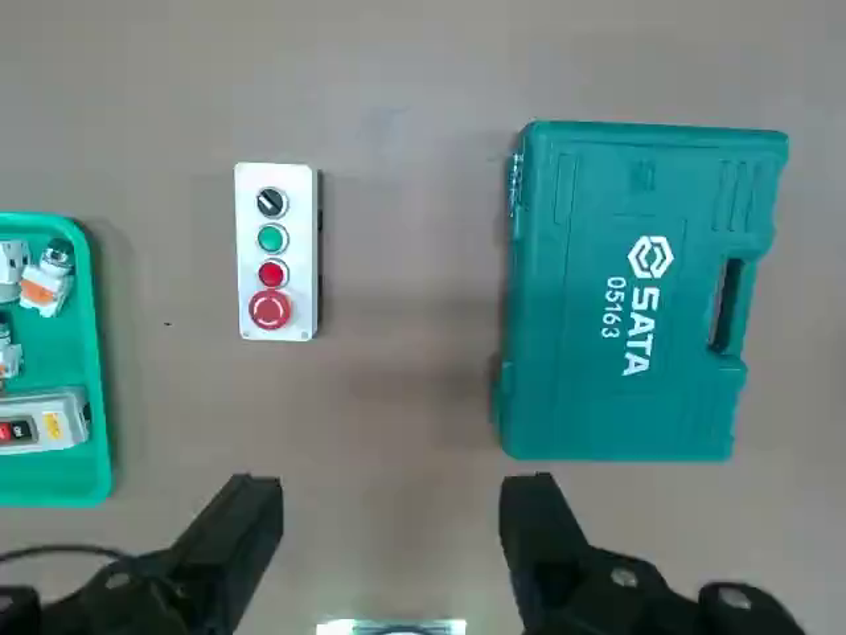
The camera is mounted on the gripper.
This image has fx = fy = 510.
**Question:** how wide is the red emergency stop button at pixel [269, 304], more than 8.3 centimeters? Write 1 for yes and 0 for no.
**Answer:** 0

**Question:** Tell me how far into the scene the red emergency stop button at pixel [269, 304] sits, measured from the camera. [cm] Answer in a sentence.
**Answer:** The red emergency stop button at pixel [269, 304] is at a depth of 48.5 centimeters.

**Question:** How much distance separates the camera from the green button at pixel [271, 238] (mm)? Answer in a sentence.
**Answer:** The green button at pixel [271, 238] appears at a camera distance of 479 millimeters.

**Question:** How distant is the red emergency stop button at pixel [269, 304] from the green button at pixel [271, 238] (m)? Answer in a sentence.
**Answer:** The green button at pixel [271, 238] and the red emergency stop button at pixel [269, 304] are 0.062 meters apart.

